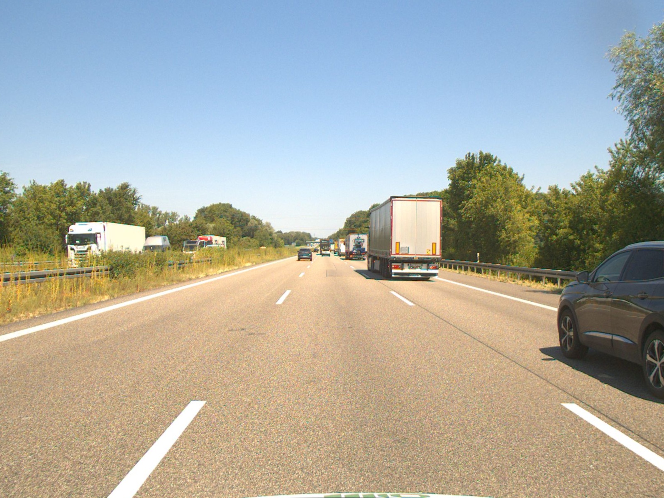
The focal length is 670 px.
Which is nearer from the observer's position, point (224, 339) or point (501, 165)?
point (224, 339)

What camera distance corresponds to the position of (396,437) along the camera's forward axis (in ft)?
17.7

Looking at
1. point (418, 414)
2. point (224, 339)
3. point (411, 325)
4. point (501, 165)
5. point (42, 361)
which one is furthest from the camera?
point (501, 165)

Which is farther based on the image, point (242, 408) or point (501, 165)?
point (501, 165)

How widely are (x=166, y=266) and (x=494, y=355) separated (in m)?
24.2

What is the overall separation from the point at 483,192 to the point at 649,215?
2591cm

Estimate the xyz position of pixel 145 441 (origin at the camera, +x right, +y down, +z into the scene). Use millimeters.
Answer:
(-1480, 1457, 5351)

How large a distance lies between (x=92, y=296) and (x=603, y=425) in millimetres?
16091

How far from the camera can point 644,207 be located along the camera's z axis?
2636 cm

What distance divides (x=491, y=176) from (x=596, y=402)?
172 ft

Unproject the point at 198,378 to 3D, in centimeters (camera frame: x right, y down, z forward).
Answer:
(-155, 144, 783)

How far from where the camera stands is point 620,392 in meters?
7.27

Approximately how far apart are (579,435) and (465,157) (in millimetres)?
58426

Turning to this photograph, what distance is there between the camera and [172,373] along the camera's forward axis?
26.8ft

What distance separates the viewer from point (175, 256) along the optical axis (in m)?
34.9

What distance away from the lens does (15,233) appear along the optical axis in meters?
67.5

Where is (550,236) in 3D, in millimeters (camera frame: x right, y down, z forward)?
(11725, -615, 35709)

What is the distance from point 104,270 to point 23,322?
26.2 feet

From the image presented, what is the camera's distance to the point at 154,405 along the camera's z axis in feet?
21.7

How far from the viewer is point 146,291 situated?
22.7 meters

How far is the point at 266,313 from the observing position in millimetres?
15626

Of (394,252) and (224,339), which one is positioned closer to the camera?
(224,339)

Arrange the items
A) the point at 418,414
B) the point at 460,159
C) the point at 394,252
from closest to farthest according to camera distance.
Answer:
1. the point at 418,414
2. the point at 394,252
3. the point at 460,159
